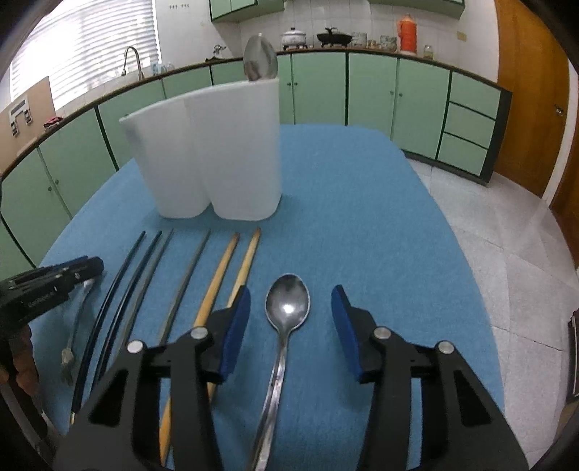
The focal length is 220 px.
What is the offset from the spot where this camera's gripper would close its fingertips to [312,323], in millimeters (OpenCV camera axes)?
(12, 17, 2)

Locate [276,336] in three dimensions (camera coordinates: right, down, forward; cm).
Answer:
(-0.9, 6.0, 12.6)

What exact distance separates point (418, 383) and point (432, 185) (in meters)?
1.37

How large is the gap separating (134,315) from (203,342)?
0.12 m

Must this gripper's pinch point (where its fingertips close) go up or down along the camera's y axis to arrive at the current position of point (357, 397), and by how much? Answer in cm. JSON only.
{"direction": "down", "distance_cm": 5.2}

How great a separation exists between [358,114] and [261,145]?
157.4cm

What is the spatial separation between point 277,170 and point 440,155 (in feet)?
5.15

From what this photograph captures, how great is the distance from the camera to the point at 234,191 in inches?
7.13

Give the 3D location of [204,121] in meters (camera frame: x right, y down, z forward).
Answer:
(-0.062, -0.082, 0.135)

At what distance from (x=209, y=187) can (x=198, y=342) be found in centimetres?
14.2

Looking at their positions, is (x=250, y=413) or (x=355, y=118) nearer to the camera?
(x=250, y=413)

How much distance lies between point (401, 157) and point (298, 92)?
5.296 feet

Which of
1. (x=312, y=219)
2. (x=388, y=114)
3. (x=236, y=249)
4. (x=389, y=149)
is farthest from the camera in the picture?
(x=388, y=114)

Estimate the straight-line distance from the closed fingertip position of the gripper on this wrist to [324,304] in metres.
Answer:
0.02

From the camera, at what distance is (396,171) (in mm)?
261

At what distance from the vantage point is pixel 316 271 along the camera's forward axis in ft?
0.52

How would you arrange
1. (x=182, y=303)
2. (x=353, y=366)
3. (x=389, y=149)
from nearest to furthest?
(x=353, y=366) → (x=182, y=303) → (x=389, y=149)

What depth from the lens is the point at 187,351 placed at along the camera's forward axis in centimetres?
6.1

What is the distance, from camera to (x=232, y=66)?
1.43 meters

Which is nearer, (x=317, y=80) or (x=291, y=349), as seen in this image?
(x=291, y=349)

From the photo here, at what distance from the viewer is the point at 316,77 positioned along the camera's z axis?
1.35m

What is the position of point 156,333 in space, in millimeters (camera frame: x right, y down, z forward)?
(-96, 68, 125)

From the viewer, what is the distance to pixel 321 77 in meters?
1.33

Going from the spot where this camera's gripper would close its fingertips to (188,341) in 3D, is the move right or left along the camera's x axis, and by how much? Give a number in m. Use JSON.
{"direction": "left", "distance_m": 0.037}

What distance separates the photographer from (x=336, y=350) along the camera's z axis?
0.383 ft

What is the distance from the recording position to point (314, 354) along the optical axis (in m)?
0.12

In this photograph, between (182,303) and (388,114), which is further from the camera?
(388,114)
